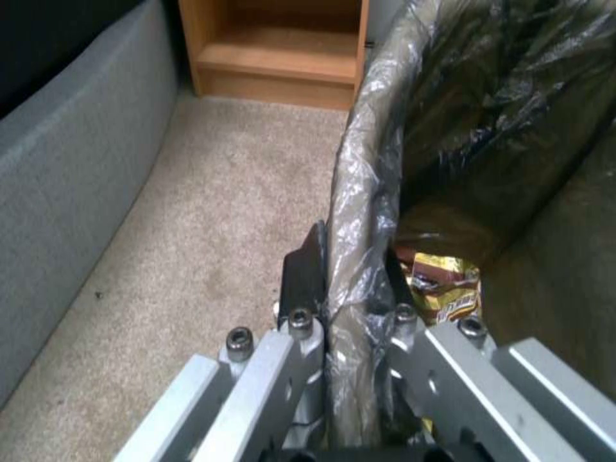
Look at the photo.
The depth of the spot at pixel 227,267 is 494 millimetres.
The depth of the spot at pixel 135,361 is 407 millimetres.
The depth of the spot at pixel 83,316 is 439 millimetres.
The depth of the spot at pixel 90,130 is 446 millimetres.
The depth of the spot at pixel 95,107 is 450 millimetres.
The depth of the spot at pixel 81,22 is 441 millimetres.
